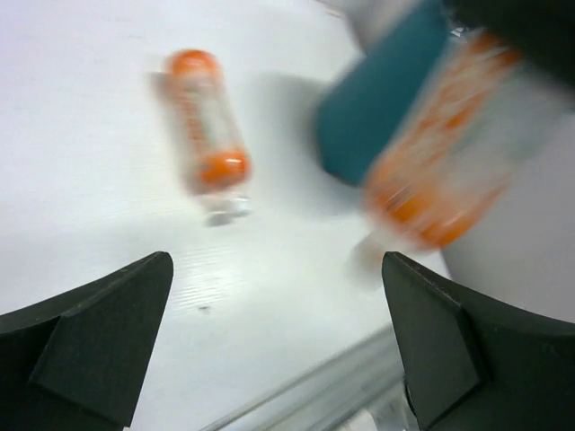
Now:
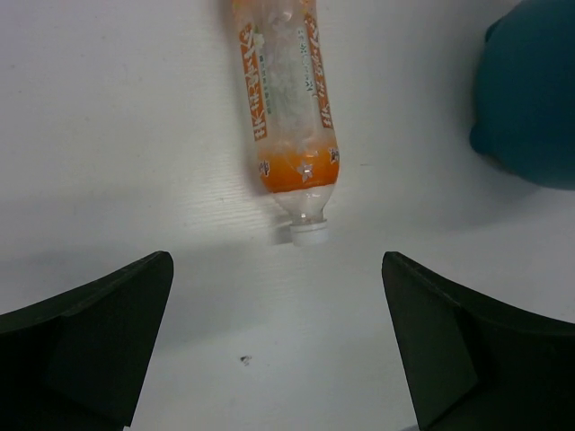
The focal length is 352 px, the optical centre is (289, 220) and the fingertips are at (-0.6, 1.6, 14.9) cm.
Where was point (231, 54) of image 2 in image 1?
[169, 111]
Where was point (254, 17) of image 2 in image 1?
[189, 84]
